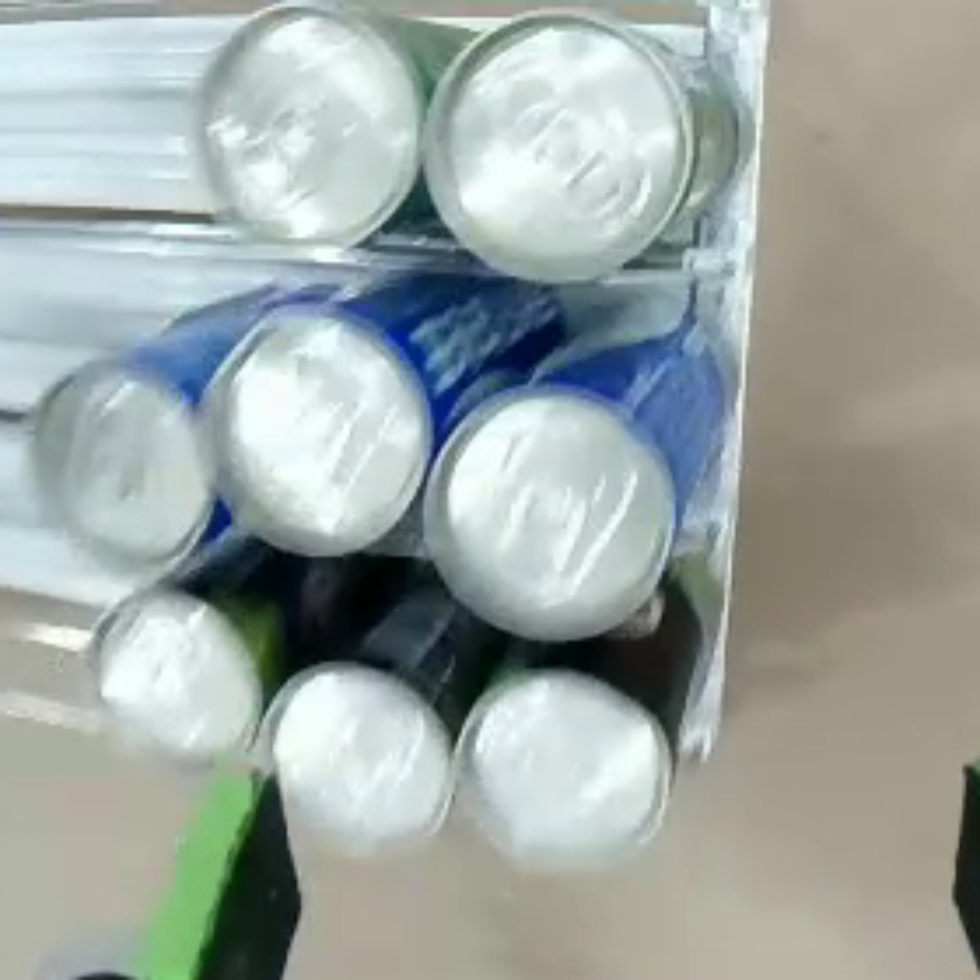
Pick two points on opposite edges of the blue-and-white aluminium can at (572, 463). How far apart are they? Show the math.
Physical size: about 4.9 cm
Endpoints: (469, 416), (685, 516)
Apparent size = sqrt((685 - 469)^2 + (516 - 416)^2) = 238 px
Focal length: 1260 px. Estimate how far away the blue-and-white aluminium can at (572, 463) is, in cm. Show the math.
Depth = focal length * physical size / apparent size = 1260 * 4.9 / 238 = 25.9 cm
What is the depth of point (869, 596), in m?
0.399
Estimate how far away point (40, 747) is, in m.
0.476
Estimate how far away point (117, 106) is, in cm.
39.8
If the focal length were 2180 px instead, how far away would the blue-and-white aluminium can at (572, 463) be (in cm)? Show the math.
Depth = focal length * physical size / apparent size = 2180 * 4.9 / 238 = 44.9 cm
